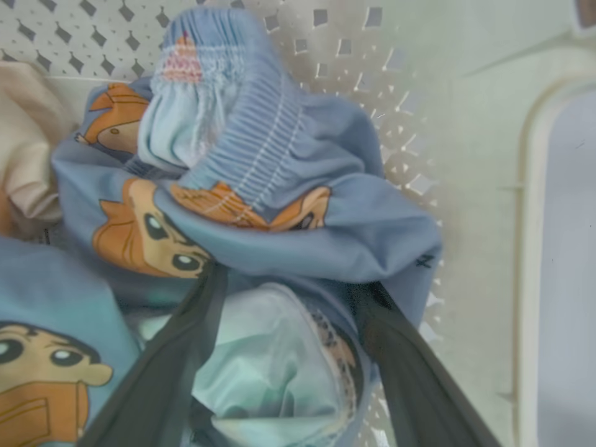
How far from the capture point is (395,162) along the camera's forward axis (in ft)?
0.652

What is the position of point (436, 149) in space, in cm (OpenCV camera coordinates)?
(9.5, -5.1, 21.1)

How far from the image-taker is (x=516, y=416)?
10.64 inches

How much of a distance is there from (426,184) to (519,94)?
0.383 ft

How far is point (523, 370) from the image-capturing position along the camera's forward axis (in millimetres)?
268

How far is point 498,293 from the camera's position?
25.0cm

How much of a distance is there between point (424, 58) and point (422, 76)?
1.1 cm

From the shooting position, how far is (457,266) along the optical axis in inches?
9.06

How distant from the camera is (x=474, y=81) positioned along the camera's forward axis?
216 mm

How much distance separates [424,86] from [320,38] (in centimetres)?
8.0

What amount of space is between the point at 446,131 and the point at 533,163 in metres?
0.102

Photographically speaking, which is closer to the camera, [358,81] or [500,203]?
[358,81]

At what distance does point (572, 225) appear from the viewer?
11.18 inches

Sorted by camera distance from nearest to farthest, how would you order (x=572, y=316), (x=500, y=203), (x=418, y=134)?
1. (x=418, y=134)
2. (x=500, y=203)
3. (x=572, y=316)

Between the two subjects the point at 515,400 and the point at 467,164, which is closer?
the point at 467,164

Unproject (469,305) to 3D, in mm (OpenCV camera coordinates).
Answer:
(133, 63, 238)

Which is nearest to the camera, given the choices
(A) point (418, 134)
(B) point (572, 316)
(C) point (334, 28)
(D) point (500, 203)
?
(C) point (334, 28)

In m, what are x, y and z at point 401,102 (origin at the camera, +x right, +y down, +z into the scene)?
(0.067, -0.078, 0.197)

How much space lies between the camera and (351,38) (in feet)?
0.570

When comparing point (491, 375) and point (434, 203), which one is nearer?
point (434, 203)

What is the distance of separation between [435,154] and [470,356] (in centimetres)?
16.1

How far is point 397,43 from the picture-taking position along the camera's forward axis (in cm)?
18.5

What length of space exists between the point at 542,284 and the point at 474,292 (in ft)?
0.291
